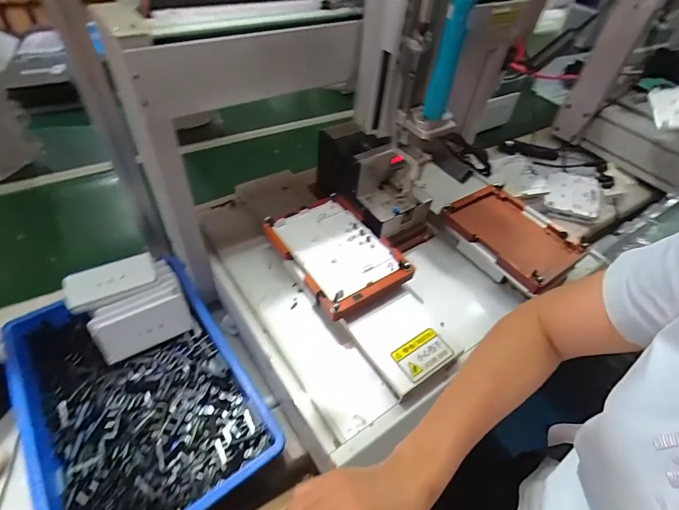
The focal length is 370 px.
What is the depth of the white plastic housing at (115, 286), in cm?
65.2
